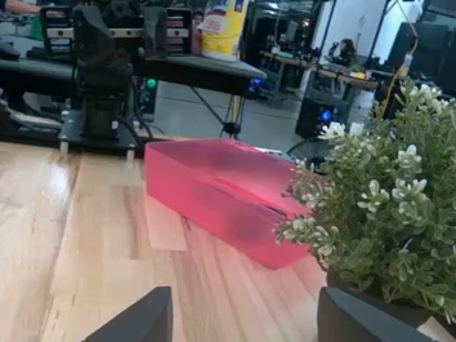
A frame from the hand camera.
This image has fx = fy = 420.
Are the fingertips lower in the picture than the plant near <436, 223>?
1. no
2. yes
2

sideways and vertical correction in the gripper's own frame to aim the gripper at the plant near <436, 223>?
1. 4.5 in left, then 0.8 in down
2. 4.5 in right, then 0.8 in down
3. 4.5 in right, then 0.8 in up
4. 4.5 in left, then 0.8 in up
2

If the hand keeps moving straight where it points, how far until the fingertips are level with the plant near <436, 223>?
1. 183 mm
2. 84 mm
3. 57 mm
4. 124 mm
4

